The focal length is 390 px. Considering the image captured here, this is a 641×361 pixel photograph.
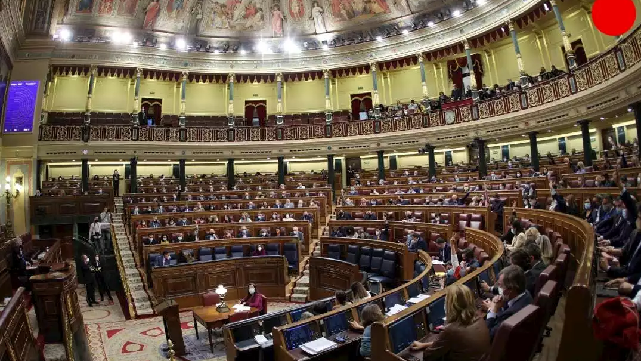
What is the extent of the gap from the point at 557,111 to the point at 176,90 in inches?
765

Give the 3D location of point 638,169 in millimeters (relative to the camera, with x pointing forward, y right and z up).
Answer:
(7808, 6188, 214)

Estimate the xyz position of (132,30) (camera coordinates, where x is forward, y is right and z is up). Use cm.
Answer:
(1994, -995, 793)

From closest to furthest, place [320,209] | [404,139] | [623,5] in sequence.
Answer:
[623,5]
[320,209]
[404,139]

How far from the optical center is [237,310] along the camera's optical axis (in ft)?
23.9

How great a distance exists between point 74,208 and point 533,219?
15.7 meters

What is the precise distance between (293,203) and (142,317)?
7.41 meters

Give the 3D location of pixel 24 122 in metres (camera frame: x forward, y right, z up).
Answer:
(16.31, -12.89, 2.54)

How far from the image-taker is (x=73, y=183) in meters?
18.1

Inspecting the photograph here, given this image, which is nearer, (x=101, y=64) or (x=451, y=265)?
(x=451, y=265)

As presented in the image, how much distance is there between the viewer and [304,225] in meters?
12.4

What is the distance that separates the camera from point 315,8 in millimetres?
21412

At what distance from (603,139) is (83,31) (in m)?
24.4

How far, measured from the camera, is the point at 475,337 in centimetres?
273

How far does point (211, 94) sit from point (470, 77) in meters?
14.8

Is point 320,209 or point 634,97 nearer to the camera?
point 634,97

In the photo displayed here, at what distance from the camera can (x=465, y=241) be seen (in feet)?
28.8

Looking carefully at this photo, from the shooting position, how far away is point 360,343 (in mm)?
3949

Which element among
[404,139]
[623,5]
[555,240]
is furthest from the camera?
[404,139]

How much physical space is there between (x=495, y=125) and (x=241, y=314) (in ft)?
43.4

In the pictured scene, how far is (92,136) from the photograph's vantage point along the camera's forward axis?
18179 millimetres

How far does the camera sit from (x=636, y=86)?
10354mm

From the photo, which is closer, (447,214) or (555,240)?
(555,240)
